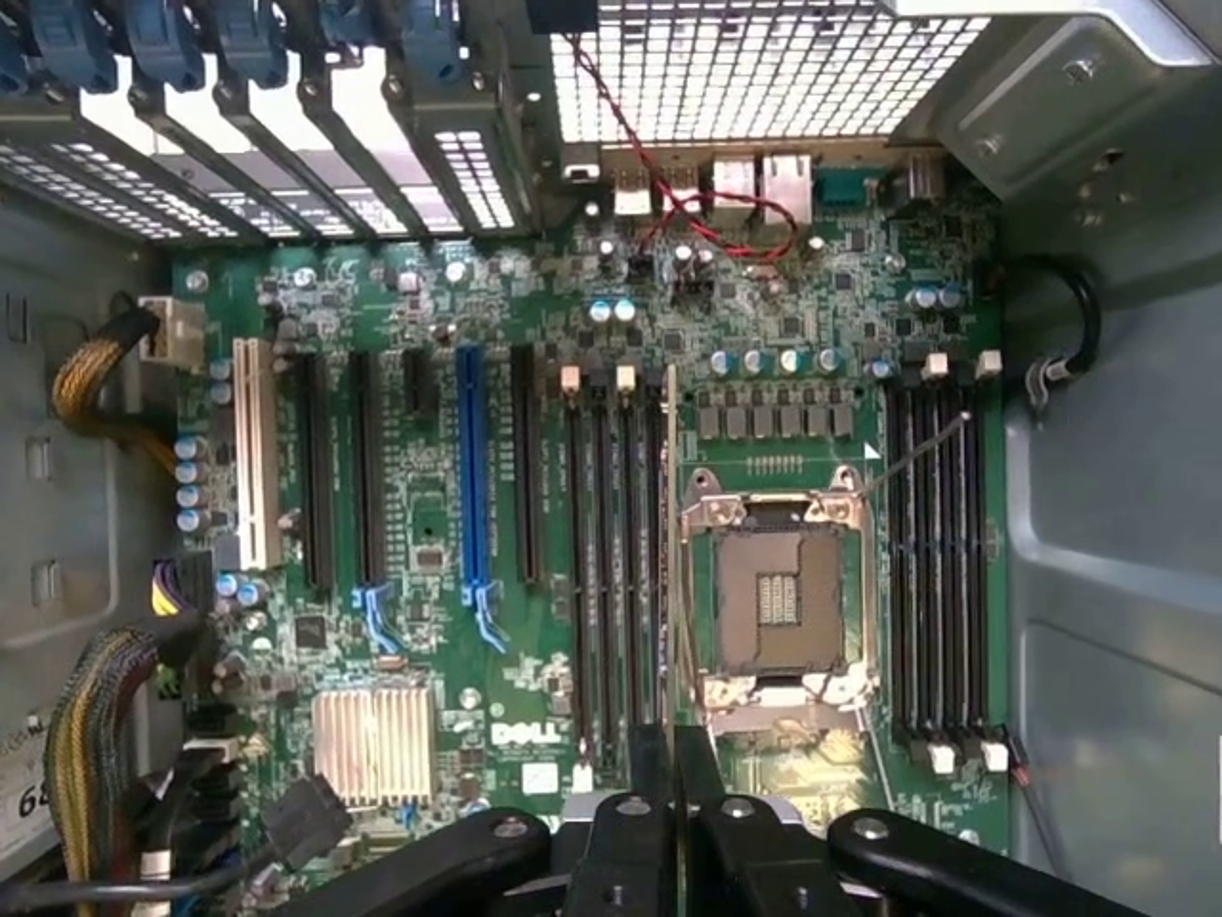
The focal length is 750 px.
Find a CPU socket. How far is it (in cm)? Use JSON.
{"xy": [774, 602], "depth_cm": 29.3}
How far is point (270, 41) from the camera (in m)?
0.17
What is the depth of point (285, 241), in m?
0.29
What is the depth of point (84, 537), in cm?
24.8
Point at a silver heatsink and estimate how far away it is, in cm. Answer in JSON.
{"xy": [373, 742], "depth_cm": 28.7}
